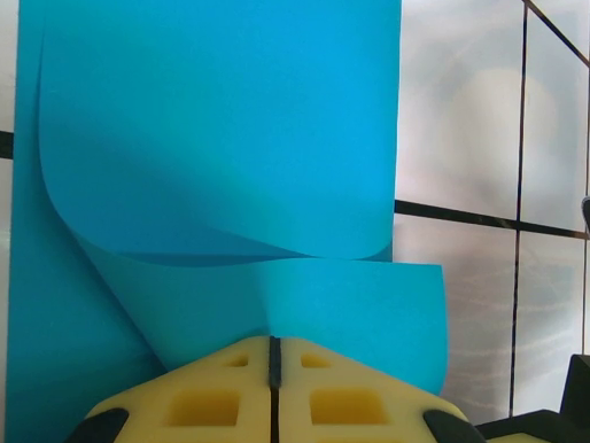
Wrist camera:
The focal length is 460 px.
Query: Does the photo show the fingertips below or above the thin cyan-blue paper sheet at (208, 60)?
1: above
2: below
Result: 2
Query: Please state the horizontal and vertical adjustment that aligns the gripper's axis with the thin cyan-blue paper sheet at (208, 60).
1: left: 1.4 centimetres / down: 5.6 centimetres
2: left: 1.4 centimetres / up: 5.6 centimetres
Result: 2
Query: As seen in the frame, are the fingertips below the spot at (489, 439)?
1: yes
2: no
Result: 2
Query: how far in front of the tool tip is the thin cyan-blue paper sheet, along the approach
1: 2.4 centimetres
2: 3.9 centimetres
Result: 1
